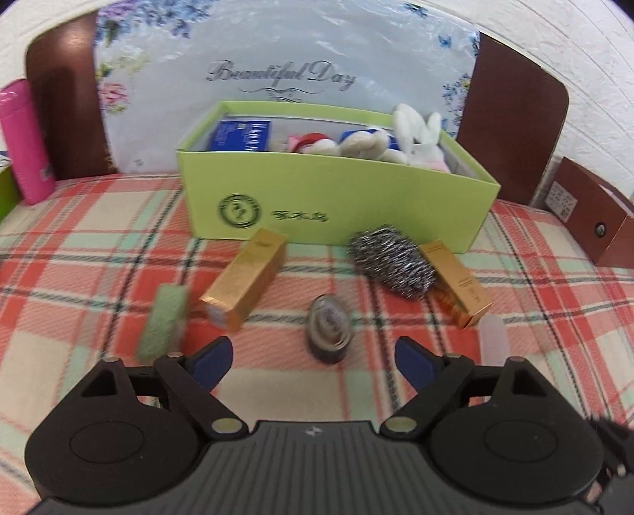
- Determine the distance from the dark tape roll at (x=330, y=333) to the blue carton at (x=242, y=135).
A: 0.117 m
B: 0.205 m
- B
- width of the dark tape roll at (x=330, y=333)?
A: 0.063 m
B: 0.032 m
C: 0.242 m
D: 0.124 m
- B
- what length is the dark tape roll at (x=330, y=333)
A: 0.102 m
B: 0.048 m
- B
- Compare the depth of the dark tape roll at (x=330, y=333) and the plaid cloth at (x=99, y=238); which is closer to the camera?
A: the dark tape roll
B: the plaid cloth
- A
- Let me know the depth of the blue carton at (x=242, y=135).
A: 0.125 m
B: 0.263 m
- B
